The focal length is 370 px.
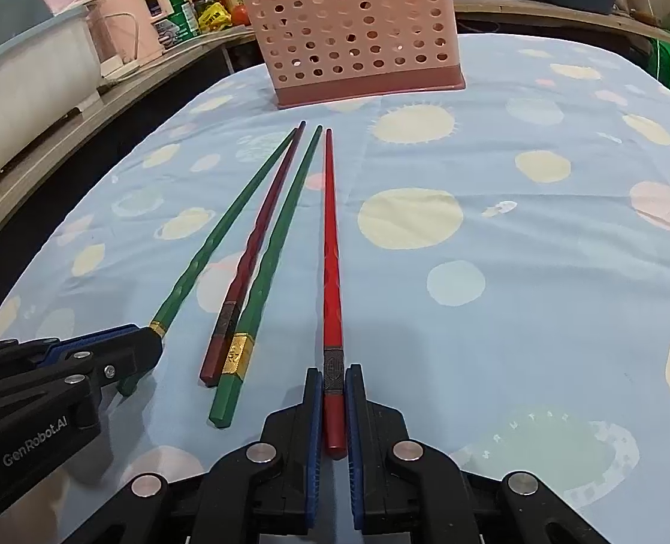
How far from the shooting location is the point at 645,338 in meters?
0.106

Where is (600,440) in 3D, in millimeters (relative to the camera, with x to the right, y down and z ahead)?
(87, 54, 89)

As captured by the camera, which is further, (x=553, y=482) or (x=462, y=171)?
(x=462, y=171)

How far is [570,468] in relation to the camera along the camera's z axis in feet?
0.284

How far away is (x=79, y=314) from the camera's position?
19.9 cm

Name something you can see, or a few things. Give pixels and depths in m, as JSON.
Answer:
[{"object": "bright red chopstick", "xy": [332, 258], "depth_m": 0.172}]

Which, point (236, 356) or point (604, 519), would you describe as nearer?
point (604, 519)

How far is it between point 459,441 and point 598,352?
0.063 m

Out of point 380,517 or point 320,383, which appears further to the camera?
point 320,383

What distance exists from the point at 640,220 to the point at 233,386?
8.32 inches

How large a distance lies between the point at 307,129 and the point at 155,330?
205 millimetres

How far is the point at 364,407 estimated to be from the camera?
92 mm

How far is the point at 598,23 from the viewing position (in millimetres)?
502

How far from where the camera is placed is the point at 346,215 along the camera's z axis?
0.648 feet

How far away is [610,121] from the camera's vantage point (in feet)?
0.699

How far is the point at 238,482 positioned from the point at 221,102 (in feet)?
1.566

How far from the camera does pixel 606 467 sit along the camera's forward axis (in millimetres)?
82

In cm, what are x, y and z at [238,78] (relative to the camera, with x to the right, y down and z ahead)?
(-15.5, -31.6, 53.1)
